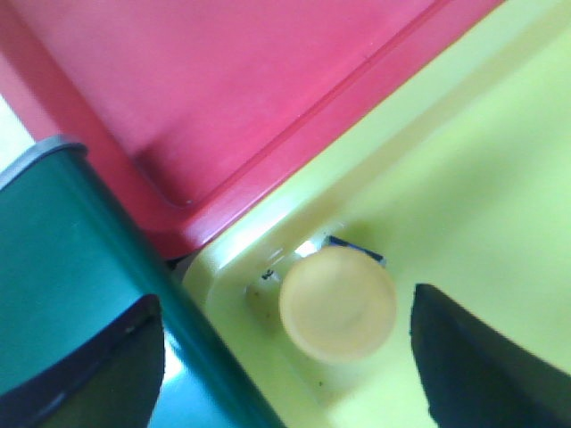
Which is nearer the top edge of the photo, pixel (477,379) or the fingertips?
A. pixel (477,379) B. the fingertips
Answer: B
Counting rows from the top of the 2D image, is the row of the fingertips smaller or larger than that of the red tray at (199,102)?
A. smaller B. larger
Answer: B
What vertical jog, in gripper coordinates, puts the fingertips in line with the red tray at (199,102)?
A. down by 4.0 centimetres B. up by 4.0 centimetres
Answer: B
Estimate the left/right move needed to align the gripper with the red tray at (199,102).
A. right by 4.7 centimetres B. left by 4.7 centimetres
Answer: B
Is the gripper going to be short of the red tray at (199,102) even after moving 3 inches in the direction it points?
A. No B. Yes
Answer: B
